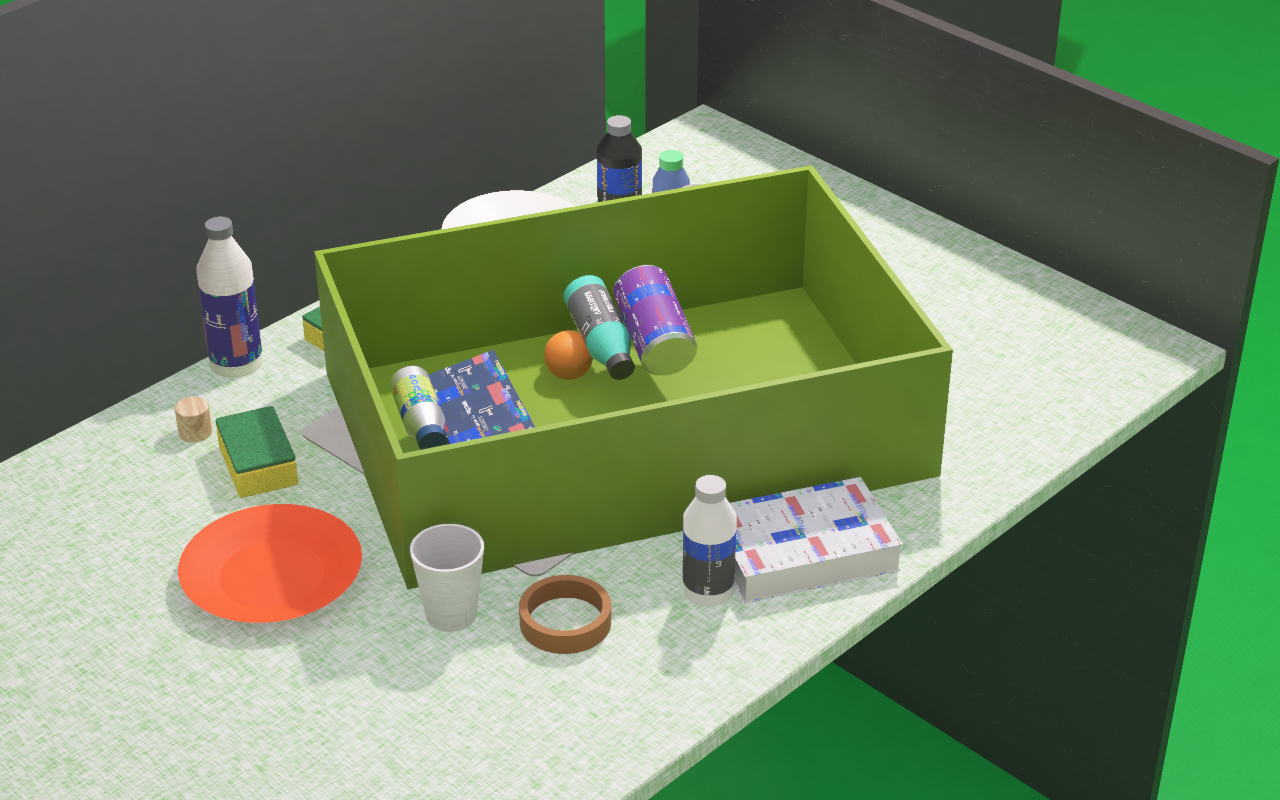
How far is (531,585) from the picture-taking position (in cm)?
232.8

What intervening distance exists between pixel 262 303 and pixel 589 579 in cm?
88.1

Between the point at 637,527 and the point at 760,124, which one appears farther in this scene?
the point at 760,124

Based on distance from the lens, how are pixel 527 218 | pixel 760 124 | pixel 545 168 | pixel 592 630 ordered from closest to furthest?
pixel 592 630 → pixel 527 218 → pixel 760 124 → pixel 545 168

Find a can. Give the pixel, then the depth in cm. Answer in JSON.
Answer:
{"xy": [655, 320], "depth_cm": 255.4}

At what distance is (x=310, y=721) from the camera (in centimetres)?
220.5

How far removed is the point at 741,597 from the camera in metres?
2.348

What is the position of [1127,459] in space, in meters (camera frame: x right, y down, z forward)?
(0.617, 0.075, 2.894)

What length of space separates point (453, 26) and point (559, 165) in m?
0.350

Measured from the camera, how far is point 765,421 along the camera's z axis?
7.819 feet

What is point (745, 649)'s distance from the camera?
2.286 meters

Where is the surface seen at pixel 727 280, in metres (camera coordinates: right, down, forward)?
(0.106, -0.144, 2.763)

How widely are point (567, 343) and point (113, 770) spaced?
74.6 cm

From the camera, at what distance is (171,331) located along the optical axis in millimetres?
2930

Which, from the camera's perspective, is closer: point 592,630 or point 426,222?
point 592,630

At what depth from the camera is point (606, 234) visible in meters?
2.668

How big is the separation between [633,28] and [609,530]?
2993 mm

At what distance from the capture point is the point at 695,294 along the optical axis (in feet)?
9.054
